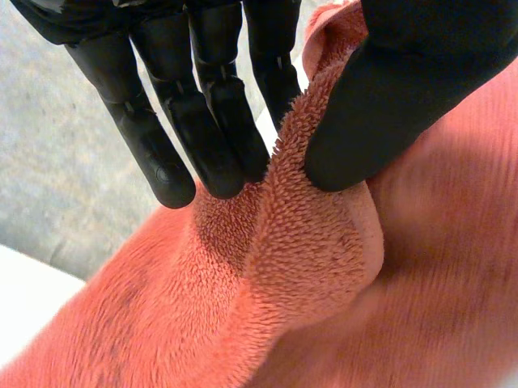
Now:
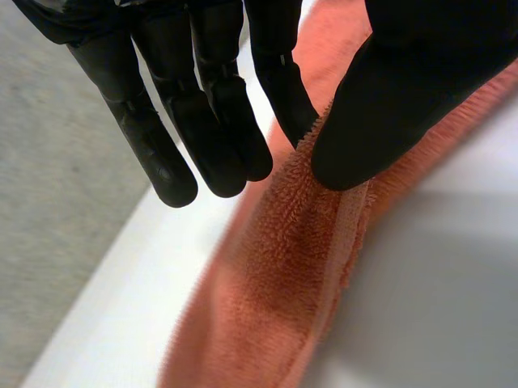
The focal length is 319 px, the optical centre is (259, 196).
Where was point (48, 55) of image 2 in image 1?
out of view
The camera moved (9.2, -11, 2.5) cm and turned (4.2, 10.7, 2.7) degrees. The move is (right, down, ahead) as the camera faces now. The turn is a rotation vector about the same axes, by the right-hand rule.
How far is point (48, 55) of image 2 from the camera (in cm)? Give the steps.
In image 1: out of view, so can't triangulate
Depth by eye ≈ 42.3 cm
